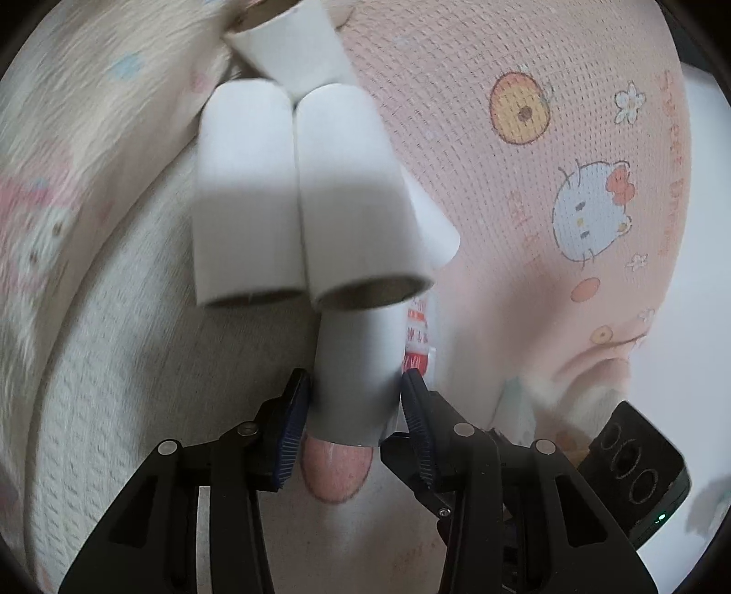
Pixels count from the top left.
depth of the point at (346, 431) 10.9 centimetres
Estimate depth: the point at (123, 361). 7.0 centimetres
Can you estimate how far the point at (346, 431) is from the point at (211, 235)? 9.1 centimetres
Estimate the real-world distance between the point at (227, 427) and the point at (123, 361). 4.9 centimetres
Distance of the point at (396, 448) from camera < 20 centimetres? Yes
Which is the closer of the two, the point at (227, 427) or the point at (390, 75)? The point at (227, 427)
